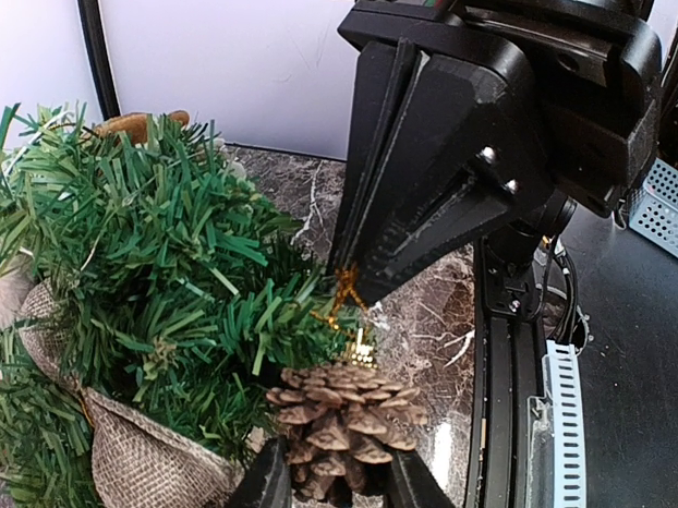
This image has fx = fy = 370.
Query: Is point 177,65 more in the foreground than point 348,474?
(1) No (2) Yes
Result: 1
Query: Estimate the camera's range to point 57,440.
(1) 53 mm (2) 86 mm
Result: 2
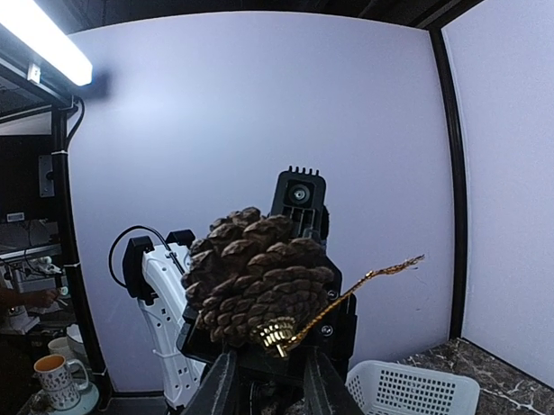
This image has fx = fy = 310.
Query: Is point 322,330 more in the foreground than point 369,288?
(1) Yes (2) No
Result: 1
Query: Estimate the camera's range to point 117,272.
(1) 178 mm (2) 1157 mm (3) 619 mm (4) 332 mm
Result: 3
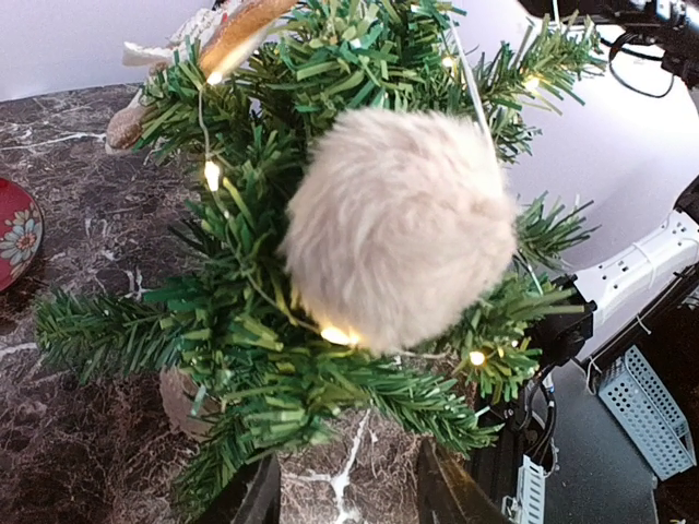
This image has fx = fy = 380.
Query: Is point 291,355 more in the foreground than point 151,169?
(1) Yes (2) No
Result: 1
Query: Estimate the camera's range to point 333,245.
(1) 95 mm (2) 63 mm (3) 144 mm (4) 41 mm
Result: 2
